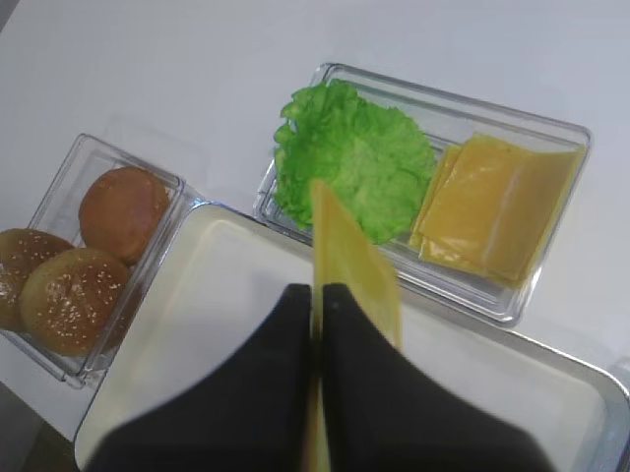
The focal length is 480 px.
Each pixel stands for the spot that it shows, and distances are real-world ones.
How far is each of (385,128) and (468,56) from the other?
0.10 m

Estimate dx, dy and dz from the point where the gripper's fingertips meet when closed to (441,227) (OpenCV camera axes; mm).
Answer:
(88, -28, 223)

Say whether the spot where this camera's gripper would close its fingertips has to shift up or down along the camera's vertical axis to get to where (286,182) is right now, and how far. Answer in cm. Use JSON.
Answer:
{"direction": "up", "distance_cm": 6.1}

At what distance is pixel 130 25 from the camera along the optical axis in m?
0.55

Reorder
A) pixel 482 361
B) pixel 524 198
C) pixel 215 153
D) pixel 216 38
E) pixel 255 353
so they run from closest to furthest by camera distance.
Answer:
pixel 255 353 < pixel 524 198 < pixel 482 361 < pixel 215 153 < pixel 216 38

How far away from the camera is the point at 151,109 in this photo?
19.95 inches

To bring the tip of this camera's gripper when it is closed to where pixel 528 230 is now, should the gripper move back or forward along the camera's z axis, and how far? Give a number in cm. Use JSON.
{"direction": "forward", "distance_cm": 19.0}

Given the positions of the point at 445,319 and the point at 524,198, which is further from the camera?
the point at 445,319

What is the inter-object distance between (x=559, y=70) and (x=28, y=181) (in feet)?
1.77

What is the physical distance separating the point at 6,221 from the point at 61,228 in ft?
0.26

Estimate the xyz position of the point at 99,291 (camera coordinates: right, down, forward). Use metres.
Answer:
(-0.185, 0.060, 0.412)

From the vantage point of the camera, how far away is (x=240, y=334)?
0.41 m

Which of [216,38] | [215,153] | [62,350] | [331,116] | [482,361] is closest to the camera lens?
[482,361]

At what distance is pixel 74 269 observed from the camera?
1.334 feet

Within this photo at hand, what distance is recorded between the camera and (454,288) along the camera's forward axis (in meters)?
0.35

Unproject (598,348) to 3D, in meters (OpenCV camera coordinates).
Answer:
(0.190, 0.086, 0.326)

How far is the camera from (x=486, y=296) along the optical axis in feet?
1.12

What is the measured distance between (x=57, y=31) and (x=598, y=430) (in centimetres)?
67.1

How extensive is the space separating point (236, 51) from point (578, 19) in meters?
0.31

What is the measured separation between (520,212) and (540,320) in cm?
8.2

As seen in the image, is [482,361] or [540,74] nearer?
[482,361]

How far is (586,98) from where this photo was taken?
369mm

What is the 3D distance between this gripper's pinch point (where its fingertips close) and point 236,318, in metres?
0.31

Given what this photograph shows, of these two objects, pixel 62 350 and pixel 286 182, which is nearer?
pixel 286 182

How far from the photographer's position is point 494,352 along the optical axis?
34.5 cm

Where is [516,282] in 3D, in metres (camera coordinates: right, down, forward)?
(0.126, 0.039, 0.306)

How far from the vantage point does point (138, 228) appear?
0.45 metres
